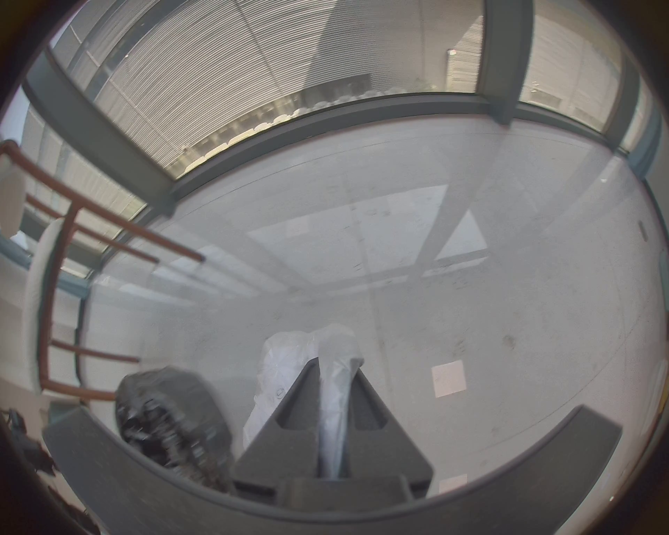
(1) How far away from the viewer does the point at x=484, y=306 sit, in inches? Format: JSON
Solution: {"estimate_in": 11.0}
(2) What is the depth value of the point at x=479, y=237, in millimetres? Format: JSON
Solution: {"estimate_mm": 322}
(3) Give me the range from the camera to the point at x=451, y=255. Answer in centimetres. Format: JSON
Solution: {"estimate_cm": 32.8}
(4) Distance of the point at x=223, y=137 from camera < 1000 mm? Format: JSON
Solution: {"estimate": true}
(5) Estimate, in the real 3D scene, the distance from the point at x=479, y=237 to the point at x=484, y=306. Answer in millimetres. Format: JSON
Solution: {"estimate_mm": 150}
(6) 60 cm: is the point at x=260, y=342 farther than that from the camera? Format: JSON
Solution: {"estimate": false}
